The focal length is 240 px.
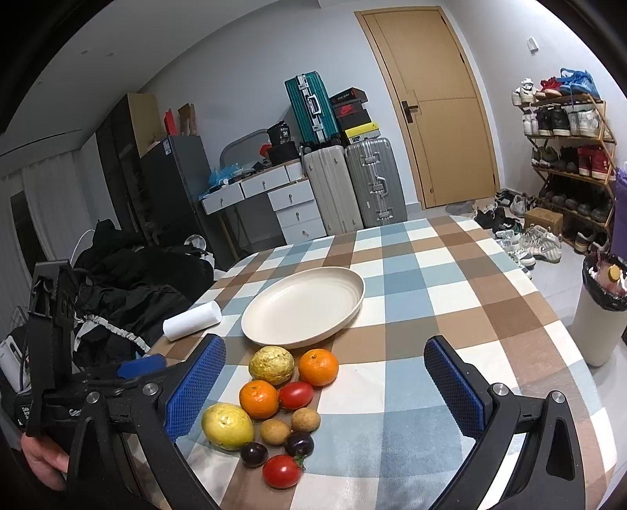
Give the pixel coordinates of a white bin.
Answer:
(599, 310)

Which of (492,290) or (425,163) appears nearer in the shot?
(492,290)

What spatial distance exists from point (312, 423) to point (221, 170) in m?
2.47

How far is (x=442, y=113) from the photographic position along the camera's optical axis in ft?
5.74

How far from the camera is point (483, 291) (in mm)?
279

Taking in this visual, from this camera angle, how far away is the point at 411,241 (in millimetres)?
500

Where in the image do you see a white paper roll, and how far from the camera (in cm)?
(192, 320), 40.4 cm

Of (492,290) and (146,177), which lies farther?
(146,177)

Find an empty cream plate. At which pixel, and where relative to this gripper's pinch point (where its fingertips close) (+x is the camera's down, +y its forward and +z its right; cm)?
(304,306), offset (2.0, 25.8, -3.4)

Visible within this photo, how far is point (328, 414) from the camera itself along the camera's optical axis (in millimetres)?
200

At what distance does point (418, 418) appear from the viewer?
16.7cm

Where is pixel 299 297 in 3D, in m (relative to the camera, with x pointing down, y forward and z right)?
(0.045, 0.417, -0.044)

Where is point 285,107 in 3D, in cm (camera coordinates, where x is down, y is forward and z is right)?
(-157.3, 190.5, -37.1)

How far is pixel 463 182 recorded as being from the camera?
2.04m

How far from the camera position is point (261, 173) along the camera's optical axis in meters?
1.77

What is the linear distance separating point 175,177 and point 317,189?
4.394ft

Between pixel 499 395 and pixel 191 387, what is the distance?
11.2 cm

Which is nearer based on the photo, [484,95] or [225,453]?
[225,453]

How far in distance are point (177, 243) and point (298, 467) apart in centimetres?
248.8

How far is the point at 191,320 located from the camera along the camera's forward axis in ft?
1.32
